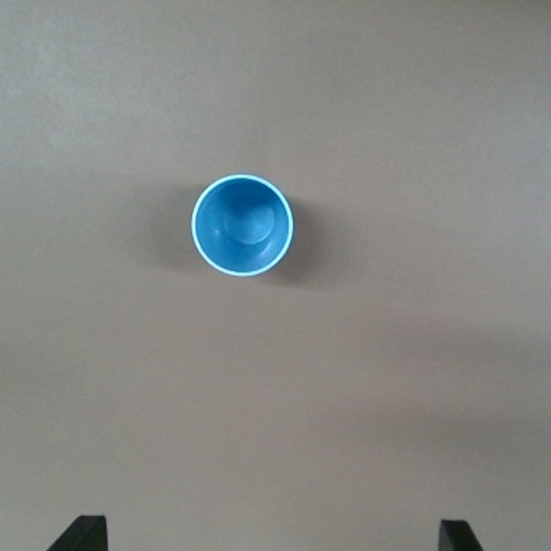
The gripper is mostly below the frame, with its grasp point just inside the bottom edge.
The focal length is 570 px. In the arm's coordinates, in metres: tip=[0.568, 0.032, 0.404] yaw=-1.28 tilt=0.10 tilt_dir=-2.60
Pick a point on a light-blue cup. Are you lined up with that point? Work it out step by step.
Light-blue cup: pixel (242, 217)
Going straight down, the gripper lands at: (290, 301)
Offset right in the image ≈ -0.044 m
Offset up in the image ≈ 0.082 m
Image right, in the arm's axes = (cos(yaw), sin(yaw)) = (cos(-1.28), sin(-1.28)) = (0.287, -0.958)
Image up, in the arm's axes = (-sin(yaw), cos(yaw)) = (0.958, 0.287)
Move = offset right × image right + offset up × image up = -0.044 × (0.287, -0.958) + 0.082 × (0.958, 0.287) = (0.066, 0.066) m
Target = tip + move = (0.568, 0.032) + (0.066, 0.066) = (0.634, 0.098) m
Distance to move = √(0.066² + 0.066²) = 0.093 m
Lined up (within 0.02 m)? 0.093 ≥ 0.02, so no
